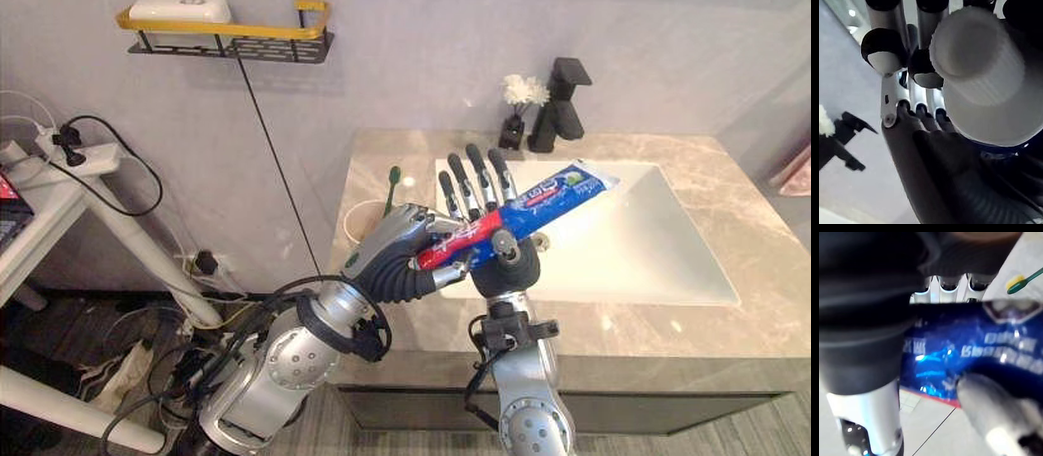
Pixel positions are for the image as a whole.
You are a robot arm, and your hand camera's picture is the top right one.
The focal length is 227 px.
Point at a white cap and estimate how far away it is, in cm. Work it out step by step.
Position in the image: (995, 80)
Endpoints: (934, 32), (1042, 129)
Size in the image = √((1042 − 934)² + (129 − 32)²) = 145 px
Physical size ≈ 5.5 cm
Distance from the camera = focal length × physical size ÷ size in the image = 227 × 5.5 ÷ 145 = 8.6 cm
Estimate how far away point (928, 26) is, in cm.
12.1
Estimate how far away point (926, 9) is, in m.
0.097
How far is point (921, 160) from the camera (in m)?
0.118
